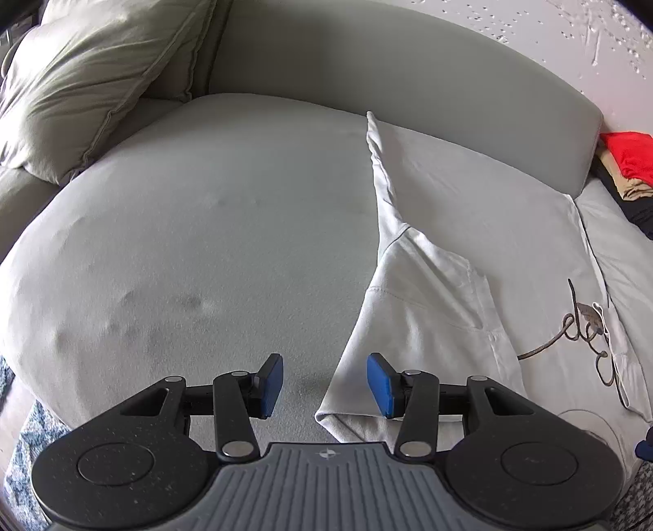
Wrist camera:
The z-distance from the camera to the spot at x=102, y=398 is 15.4cm.
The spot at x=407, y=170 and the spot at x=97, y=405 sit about 42.8cm from each other.
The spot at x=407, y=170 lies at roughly 38.2cm from the camera.
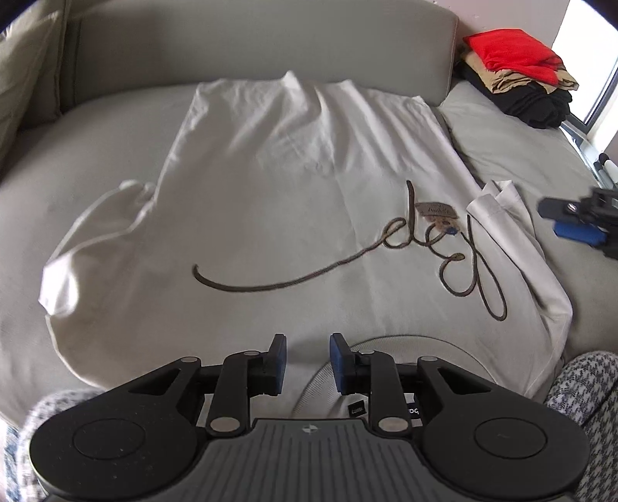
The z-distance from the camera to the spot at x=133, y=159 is 28.9cm.
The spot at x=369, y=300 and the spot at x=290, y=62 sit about 52.1cm from each other.
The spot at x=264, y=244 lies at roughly 23.0cm from the camera.
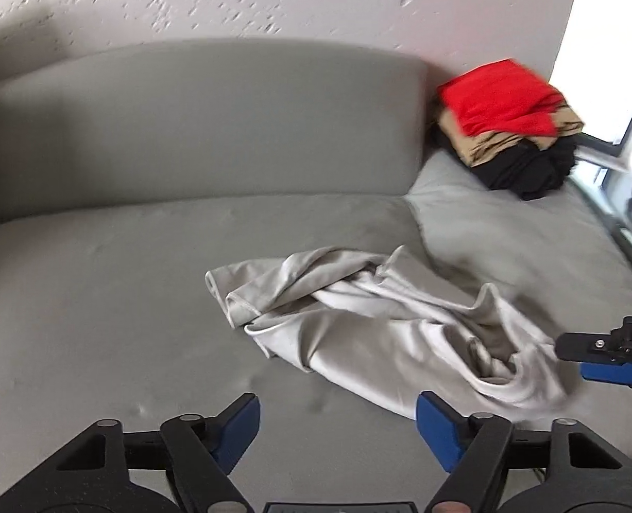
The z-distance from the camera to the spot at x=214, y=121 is 61.3cm.
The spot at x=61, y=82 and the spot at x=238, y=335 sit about 60.0cm from each other.
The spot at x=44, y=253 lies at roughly 50.1cm from the camera.
